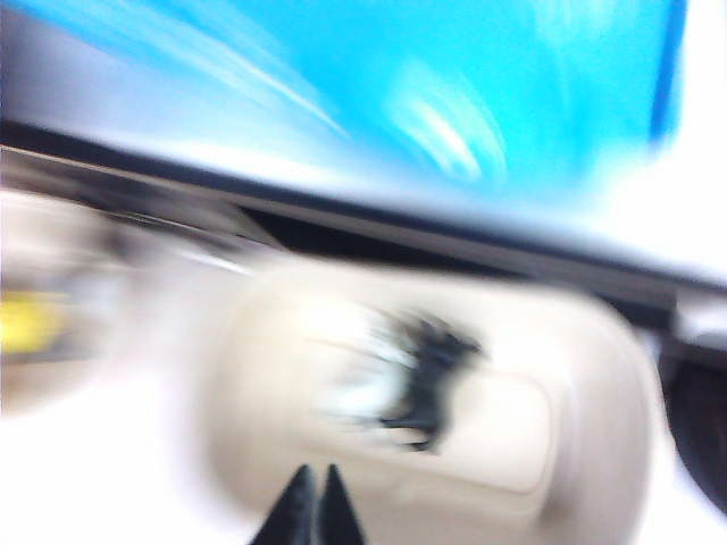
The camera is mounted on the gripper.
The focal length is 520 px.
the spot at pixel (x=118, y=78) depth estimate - 15.9cm
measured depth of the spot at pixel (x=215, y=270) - 27.7cm
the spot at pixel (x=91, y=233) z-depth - 24.7cm
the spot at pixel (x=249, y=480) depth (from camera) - 25.6cm
